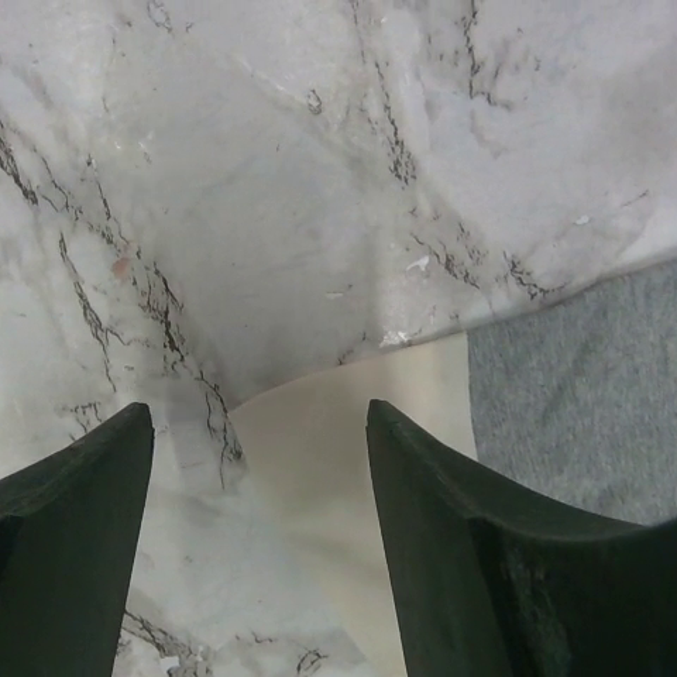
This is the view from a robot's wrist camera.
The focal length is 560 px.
Query: Using column numbers that increase to the right, is the column of the fuzzy grey underwear at (594,381) the bigger number compared with the smooth cream strip at (347,437)?
Result: Yes
Query: In a swap of the smooth cream strip at (347,437) and the fuzzy grey underwear at (594,381), is the fuzzy grey underwear at (594,381)'s trip across the image toward the left or right?
Result: Left
